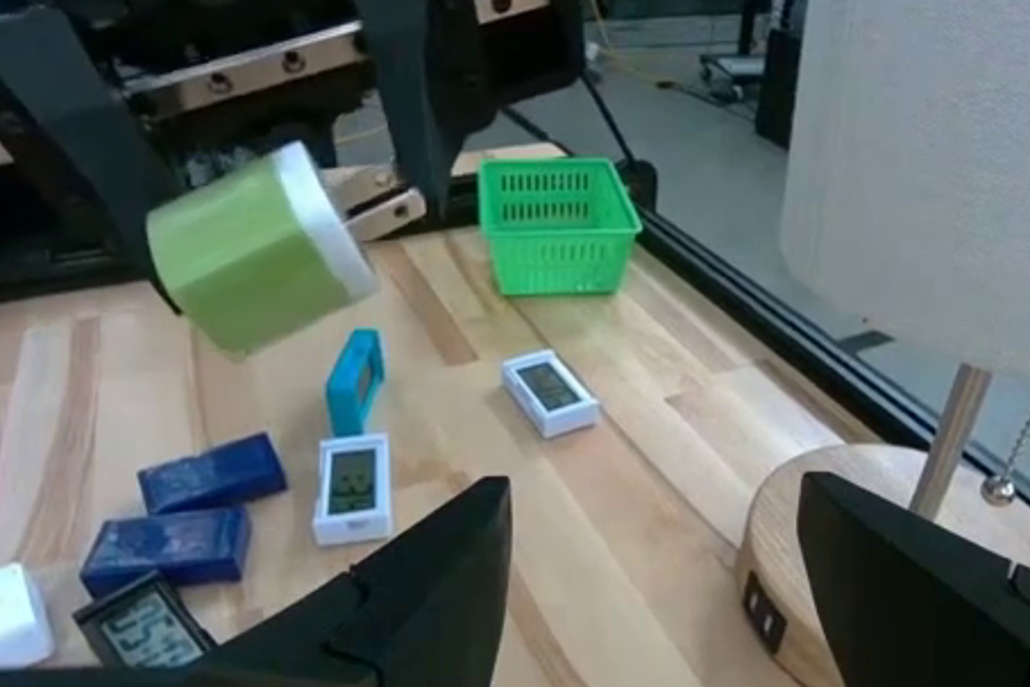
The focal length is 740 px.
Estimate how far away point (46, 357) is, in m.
0.46
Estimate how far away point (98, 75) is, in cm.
16.7
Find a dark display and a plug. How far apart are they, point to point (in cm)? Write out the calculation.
Dark display: at (157, 629), depth ≈ 29.5 cm
Plug: at (255, 246), depth ≈ 13.8 cm
Difference in the image plane ≈ 16.9 cm
Depth difference = 29.5 - 13.8 = 15.7 cm
Straight-line distance = √(difference in the image plane² + depth difference²) = √(16.9² + 15.7²) = 23.1 cm
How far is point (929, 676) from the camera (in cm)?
7.3
